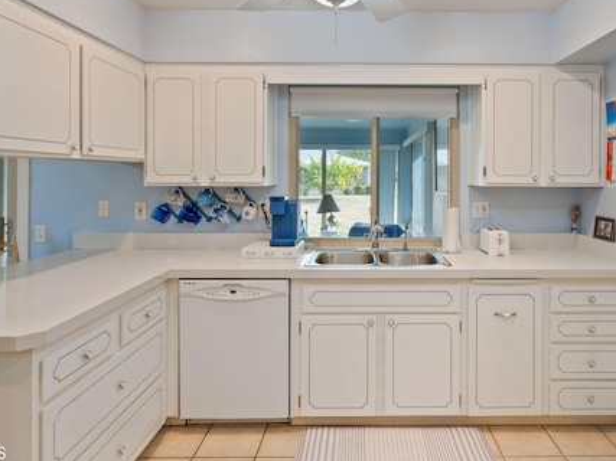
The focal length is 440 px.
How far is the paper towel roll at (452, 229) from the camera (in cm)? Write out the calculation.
Edges: (451, 206), (451, 253)
Actual size ≈ 29.5 cm
Size in the image = 253 − 206 = 47 px
Distance from the camera = focal length × actual size / size in the image = 440 × 29.5 / 47 = 276.2 cm
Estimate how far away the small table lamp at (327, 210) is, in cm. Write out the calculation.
Edges: (325, 193), (333, 228)
Actual size ≈ 24.4 cm
Size in the image = √((333 − 325)² + (228 − 193)²) = 36 px
Distance from the camera = focal length × actual size / size in the image = 440 × 24.4 / 36 = 298.2 cm
